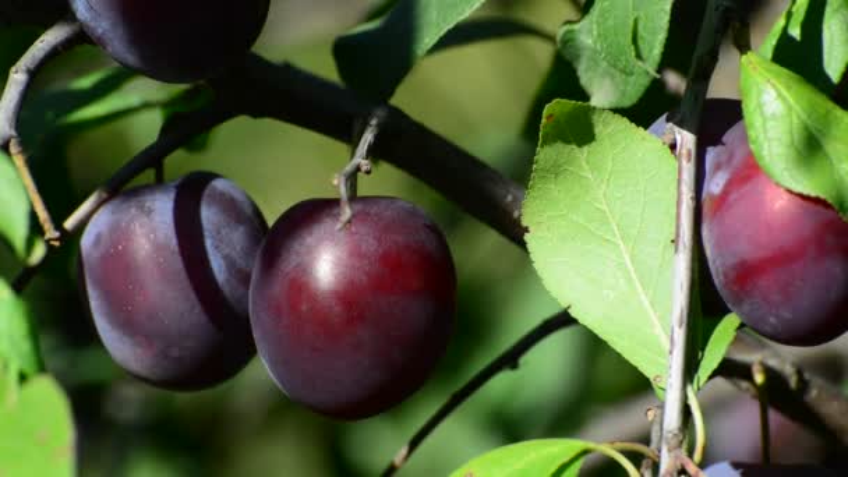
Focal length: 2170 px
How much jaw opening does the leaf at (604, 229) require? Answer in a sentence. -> I'd put it at 0.027 metres.
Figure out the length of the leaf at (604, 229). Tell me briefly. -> 0.052 metres end to end.
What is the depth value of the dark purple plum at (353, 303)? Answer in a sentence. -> Its depth is about 0.398 metres.
